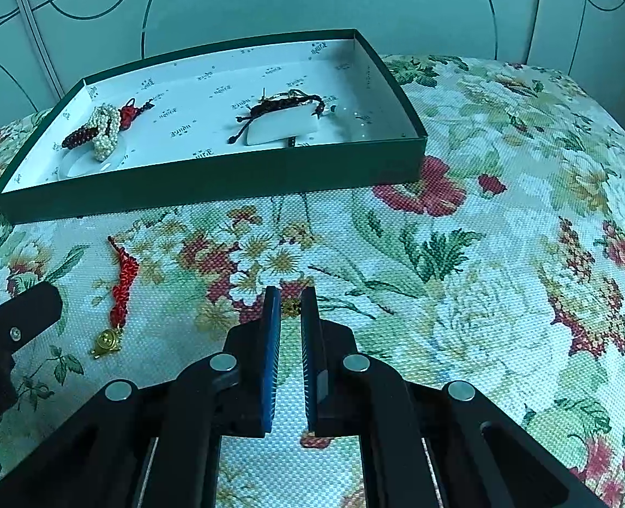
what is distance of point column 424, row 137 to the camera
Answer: About 0.178 meters
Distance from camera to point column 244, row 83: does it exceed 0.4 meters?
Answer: No
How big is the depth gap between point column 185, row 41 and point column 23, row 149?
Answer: About 0.129 meters
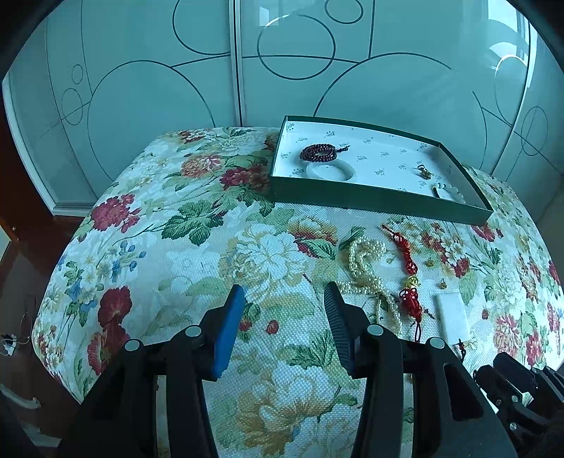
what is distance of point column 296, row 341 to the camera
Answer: About 0.151 meters
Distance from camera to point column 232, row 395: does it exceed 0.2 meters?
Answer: No
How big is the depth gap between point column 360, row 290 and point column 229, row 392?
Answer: About 0.049 meters
